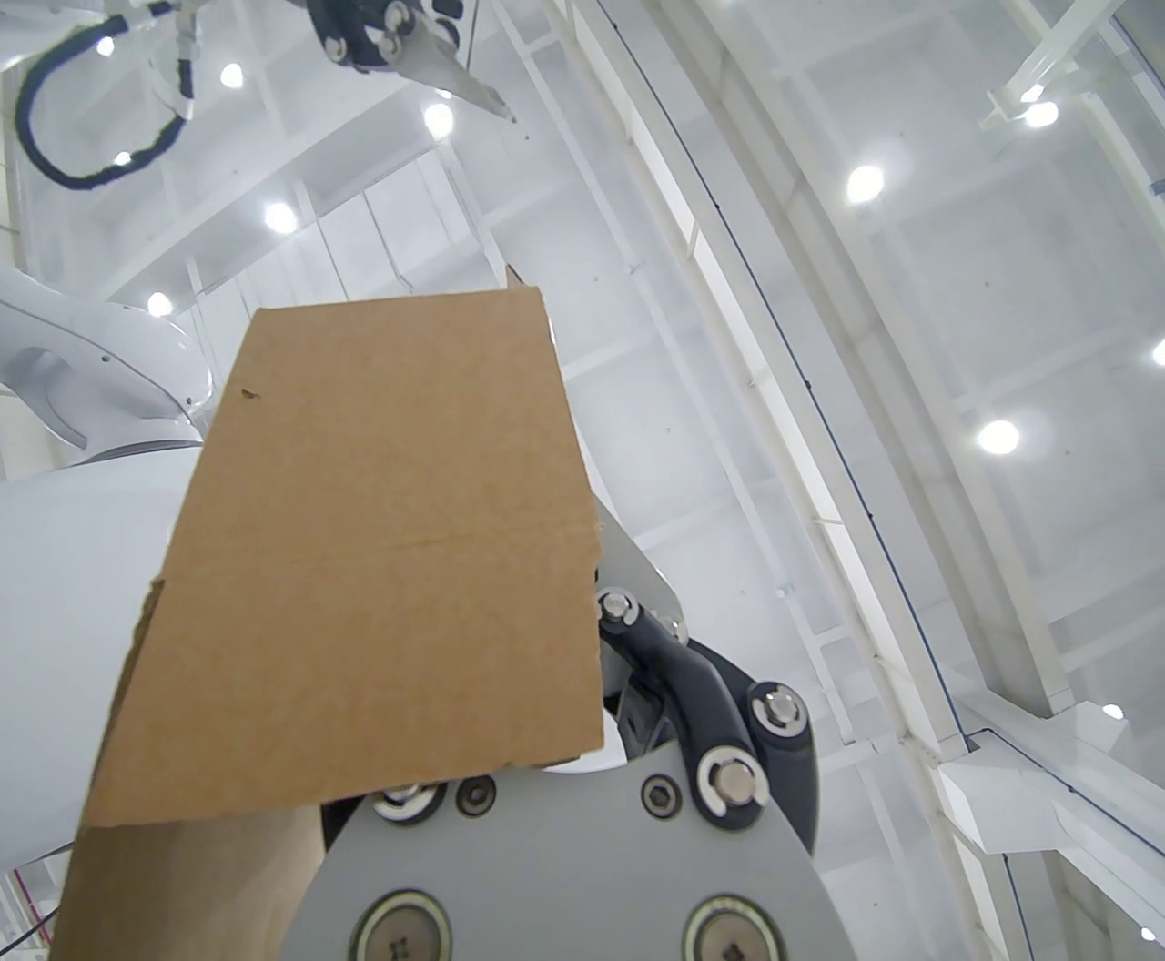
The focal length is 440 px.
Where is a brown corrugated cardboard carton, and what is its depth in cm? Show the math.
Pixel: (369, 605)
Endpoints: (139, 624), (594, 624)
Size in pixels = 594 − 139 = 455 px
Physical size ≈ 7.0 cm
Distance = focal length × physical size / size in pixels = 440 × 7.0 / 455 = 6.8 cm
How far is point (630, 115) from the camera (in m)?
4.45
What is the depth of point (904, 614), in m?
4.02
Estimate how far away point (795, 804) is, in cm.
6.4
